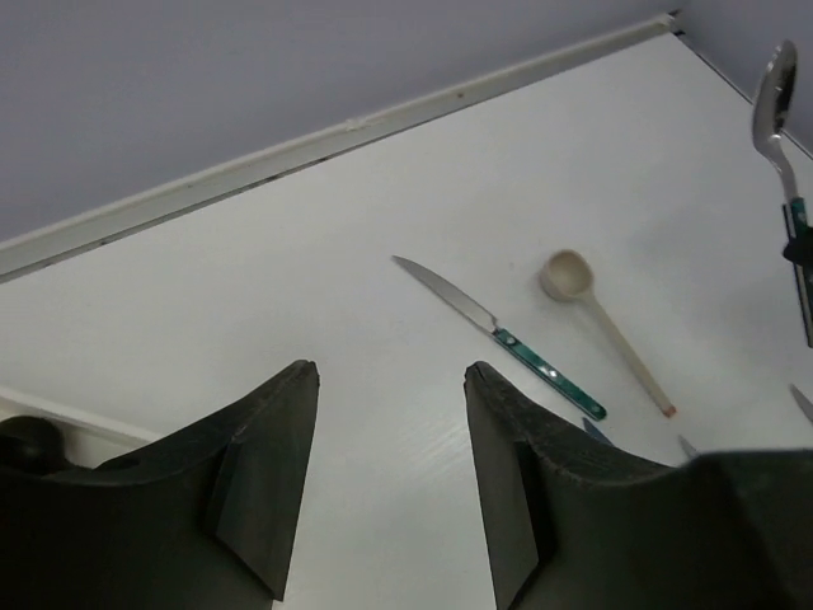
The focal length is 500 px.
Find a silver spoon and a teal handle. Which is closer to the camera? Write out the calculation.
Silver spoon: at (771, 102), depth ≈ 30.9 cm
Teal handle: at (506, 339), depth ≈ 44.1 cm
Comparison: 30.9 < 44.1
Closer to the camera: silver spoon
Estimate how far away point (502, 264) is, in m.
0.481
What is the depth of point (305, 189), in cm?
48.5
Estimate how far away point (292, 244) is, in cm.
45.6
